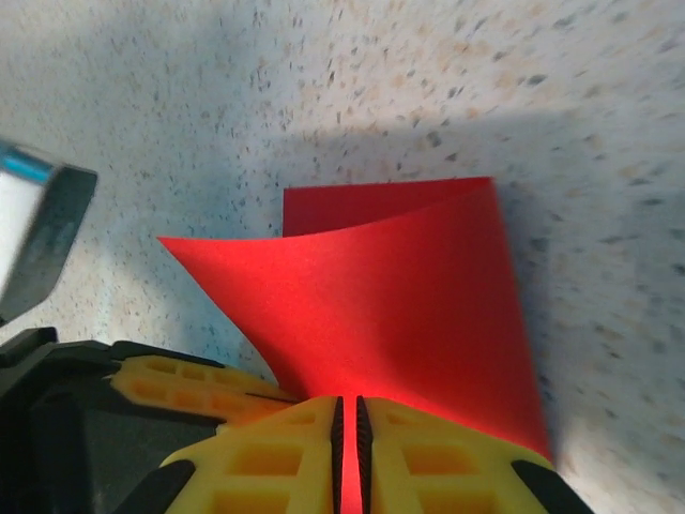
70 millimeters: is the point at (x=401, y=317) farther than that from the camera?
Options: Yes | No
Yes
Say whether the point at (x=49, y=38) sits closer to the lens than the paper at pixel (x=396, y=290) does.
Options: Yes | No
No
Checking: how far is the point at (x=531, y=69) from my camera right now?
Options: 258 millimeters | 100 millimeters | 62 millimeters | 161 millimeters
100 millimeters
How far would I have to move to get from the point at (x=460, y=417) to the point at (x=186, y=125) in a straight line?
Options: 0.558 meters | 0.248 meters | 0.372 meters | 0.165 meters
0.165 meters
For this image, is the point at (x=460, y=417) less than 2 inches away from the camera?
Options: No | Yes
No
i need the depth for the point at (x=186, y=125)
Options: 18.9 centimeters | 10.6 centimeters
18.9 centimeters
